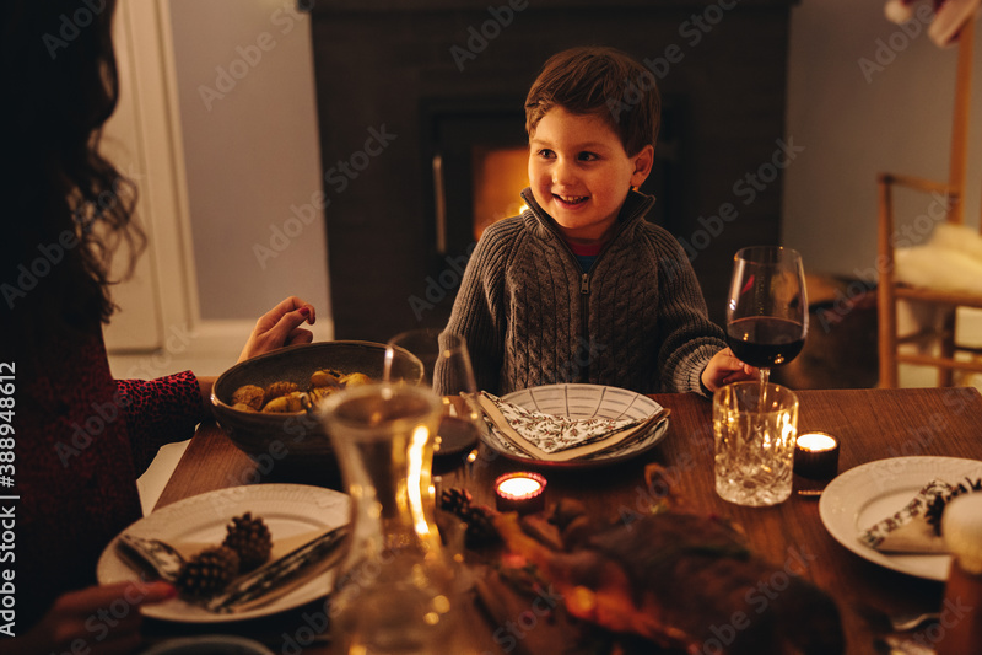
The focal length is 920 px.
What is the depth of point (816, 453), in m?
0.957
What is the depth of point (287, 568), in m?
0.768
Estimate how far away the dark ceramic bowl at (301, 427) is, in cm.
89.4
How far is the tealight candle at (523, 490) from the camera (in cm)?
90.1
